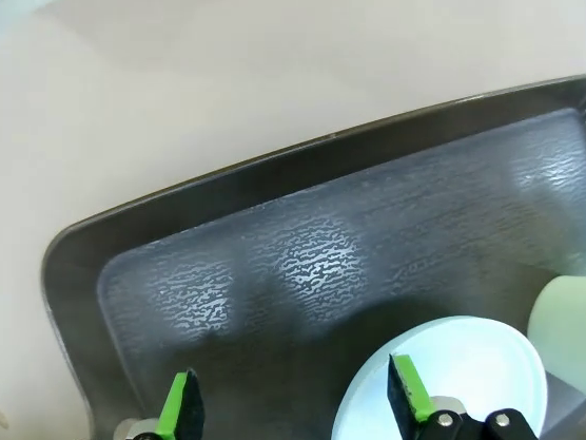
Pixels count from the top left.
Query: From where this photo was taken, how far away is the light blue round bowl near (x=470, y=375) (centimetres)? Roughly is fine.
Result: 15 centimetres from the camera.
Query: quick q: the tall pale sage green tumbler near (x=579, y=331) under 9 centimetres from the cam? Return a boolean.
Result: False
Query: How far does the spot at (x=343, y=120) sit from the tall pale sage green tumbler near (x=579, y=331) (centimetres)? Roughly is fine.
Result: 18 centimetres
